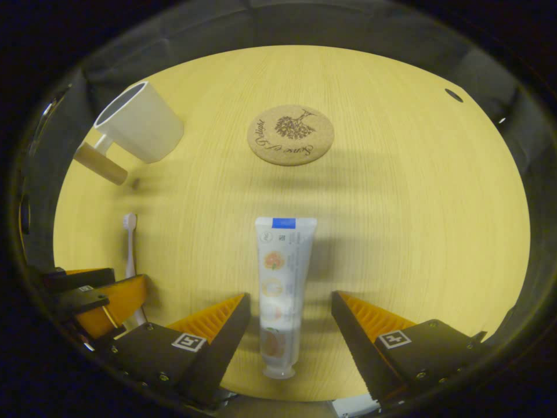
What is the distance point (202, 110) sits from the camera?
0.22 m

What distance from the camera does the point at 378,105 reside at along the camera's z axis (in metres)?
0.19

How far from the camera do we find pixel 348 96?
200 mm

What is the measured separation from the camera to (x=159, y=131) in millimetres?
161

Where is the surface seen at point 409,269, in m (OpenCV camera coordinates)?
(0.114, 0.057, 0.130)

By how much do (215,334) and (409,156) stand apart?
24.0 cm

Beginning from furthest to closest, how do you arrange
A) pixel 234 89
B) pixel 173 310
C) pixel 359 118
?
pixel 234 89, pixel 359 118, pixel 173 310

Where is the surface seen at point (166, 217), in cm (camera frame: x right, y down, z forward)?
(-11.3, 0.7, 17.1)

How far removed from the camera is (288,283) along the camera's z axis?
0.386 feet

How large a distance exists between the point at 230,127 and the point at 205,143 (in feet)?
0.12

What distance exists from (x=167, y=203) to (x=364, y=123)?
233 millimetres

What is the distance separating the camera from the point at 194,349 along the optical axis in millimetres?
56

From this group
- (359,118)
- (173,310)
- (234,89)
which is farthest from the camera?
(234,89)

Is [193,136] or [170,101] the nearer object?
[193,136]

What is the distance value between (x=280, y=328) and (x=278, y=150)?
0.17 m

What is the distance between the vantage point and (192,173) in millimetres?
182

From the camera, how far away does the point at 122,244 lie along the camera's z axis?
17.0cm

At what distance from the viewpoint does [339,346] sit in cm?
11.7

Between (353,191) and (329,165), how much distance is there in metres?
0.04

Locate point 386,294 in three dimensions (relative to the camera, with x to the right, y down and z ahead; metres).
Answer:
(0.091, 0.079, 0.126)

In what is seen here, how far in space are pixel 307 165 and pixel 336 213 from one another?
57mm

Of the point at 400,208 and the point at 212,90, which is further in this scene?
the point at 212,90
